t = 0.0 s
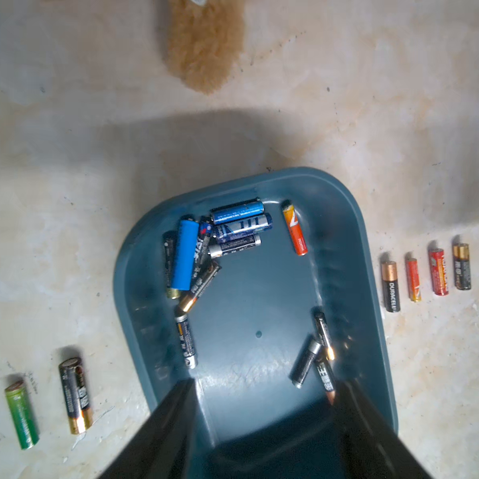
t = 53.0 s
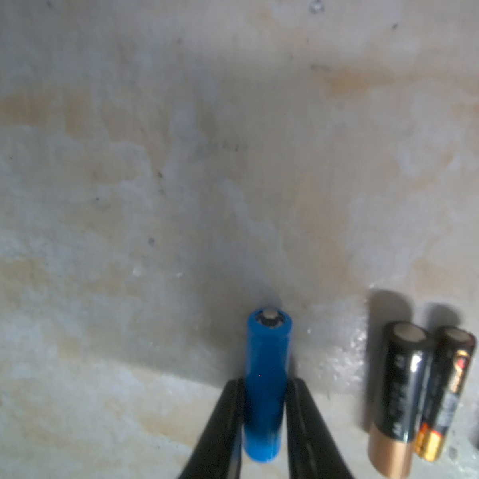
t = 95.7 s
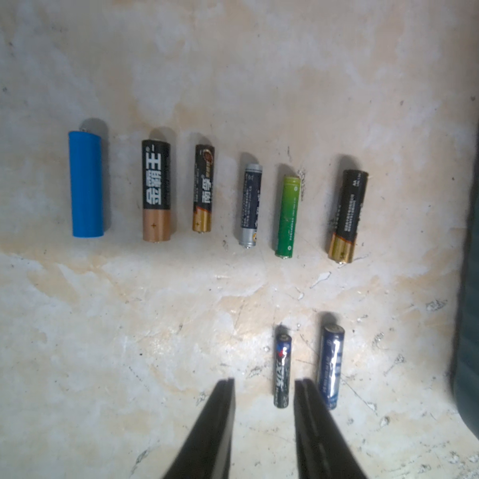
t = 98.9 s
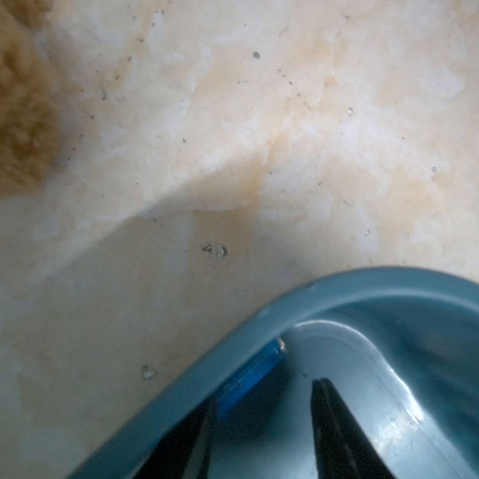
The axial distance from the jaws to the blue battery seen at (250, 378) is eight millimetres.
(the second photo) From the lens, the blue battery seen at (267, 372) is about eighty millimetres away.
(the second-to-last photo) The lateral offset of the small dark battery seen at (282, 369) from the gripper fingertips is six millimetres to the right.
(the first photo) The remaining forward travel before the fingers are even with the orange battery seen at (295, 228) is one hundred fifty millimetres.
